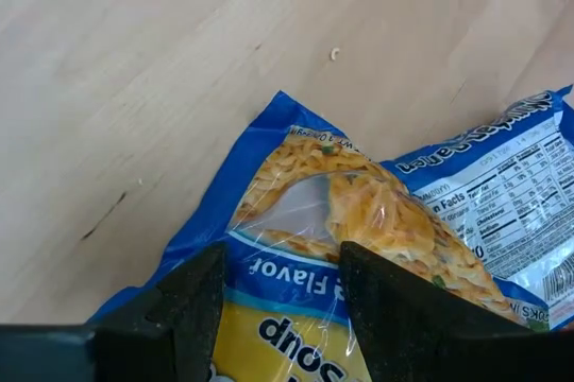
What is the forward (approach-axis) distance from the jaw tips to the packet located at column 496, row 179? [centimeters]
It's 3.1 cm.
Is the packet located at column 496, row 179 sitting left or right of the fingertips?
That's right.
